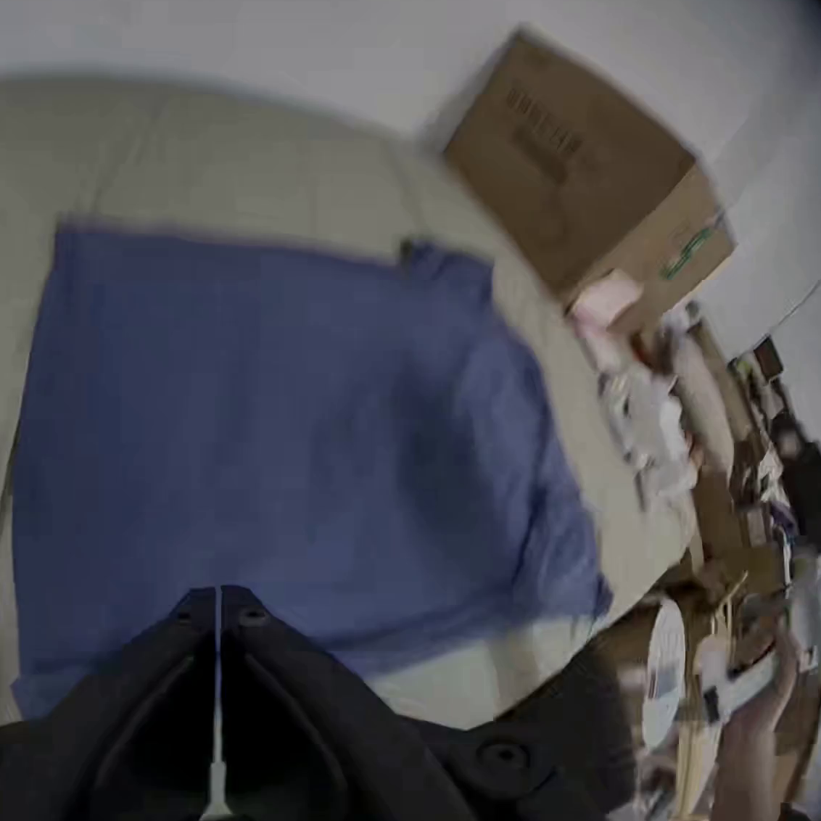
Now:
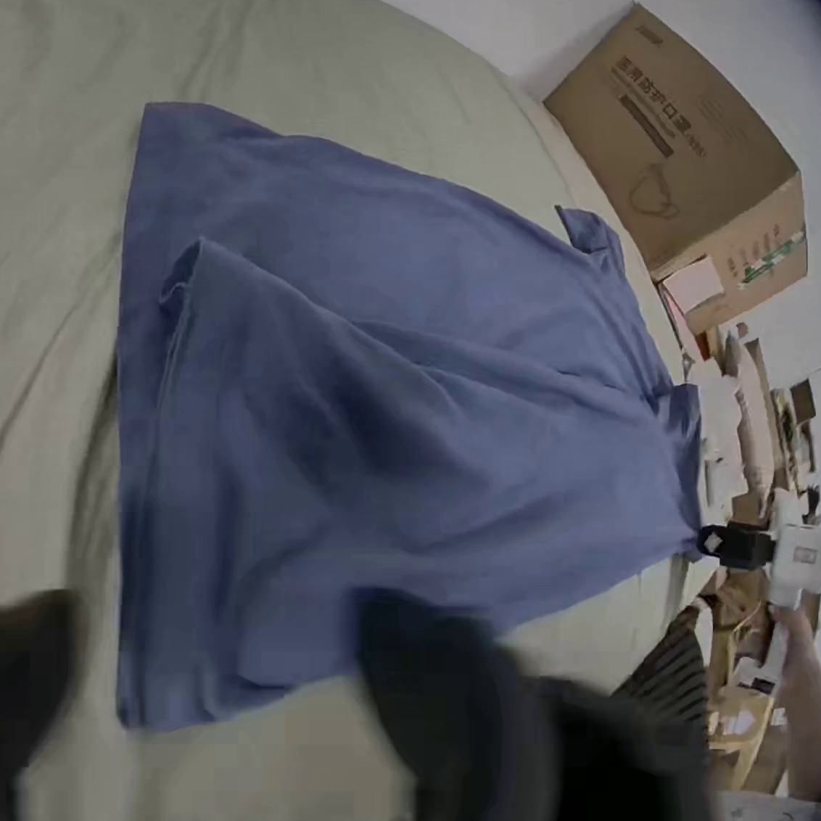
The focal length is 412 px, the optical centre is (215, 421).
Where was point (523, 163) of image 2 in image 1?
[365, 211]
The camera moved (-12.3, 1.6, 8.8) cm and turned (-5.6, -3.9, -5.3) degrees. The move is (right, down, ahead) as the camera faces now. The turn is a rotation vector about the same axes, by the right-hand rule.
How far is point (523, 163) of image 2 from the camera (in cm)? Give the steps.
Same point in image 1: (365, 211)
Lens distortion: too large to triangulate
Depth by eye: about 34.9 cm
